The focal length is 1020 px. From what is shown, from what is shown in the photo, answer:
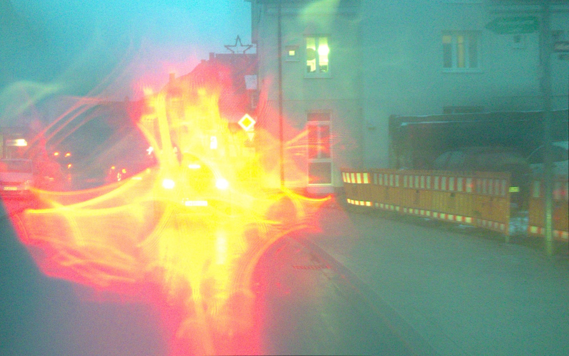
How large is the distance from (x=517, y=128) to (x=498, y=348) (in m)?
22.7

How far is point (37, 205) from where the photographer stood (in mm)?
38693

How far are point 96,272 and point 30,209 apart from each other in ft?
85.6

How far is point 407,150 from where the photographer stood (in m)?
27.8

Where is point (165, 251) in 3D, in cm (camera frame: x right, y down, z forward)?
(-263, 171, 2284)

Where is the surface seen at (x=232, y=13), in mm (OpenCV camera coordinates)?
(-2202, -7008, 44461)

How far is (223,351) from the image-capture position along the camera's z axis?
7.89m

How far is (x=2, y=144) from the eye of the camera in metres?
73.0

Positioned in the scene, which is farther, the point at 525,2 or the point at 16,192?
the point at 16,192

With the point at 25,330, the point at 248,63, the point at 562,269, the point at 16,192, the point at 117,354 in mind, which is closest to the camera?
the point at 117,354

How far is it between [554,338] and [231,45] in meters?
37.5

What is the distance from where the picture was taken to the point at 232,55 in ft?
147

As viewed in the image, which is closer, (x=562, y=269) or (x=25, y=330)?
(x=25, y=330)

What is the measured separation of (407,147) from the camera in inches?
1098

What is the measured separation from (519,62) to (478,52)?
1468 mm

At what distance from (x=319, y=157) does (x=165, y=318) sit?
1019 inches

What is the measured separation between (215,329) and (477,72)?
27.8m

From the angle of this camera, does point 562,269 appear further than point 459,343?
Yes

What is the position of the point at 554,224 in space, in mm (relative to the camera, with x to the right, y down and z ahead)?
(4088, 748, 15244)

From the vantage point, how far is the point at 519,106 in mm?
35365

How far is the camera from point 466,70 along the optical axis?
35.1m

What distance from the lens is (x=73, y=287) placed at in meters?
11.5

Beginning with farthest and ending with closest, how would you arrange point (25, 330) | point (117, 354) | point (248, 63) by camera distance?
point (248, 63), point (25, 330), point (117, 354)
